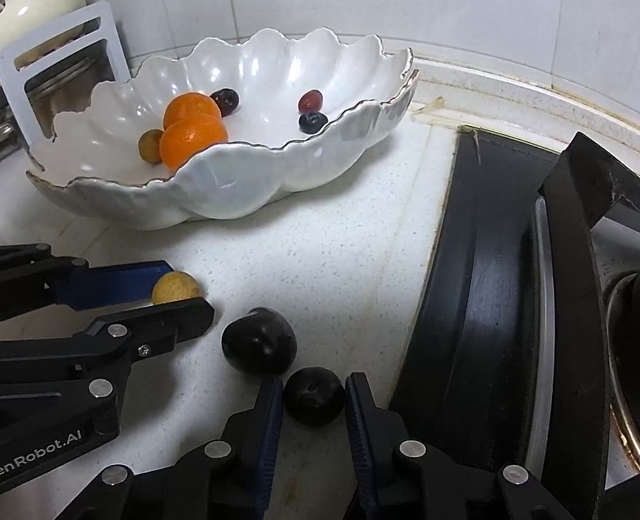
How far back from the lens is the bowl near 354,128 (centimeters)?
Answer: 14.4 cm
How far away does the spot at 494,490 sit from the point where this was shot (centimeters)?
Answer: 5.9 cm
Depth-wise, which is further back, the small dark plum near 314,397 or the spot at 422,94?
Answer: the spot at 422,94
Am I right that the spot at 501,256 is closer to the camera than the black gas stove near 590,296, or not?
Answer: nope
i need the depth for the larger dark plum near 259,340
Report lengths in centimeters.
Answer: 12.2 cm
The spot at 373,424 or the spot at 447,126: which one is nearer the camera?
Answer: the spot at 373,424
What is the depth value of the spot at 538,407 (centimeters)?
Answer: 10.2 cm
